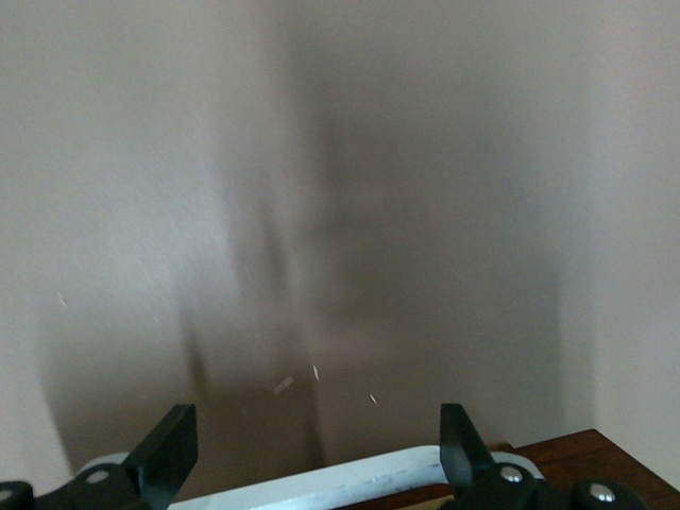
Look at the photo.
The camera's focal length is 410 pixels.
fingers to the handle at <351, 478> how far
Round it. about 4 centimeters
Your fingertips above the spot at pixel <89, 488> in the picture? yes
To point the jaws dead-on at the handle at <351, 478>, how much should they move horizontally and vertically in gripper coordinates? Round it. right 1 centimeter and down 4 centimeters
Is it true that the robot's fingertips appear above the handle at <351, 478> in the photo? yes
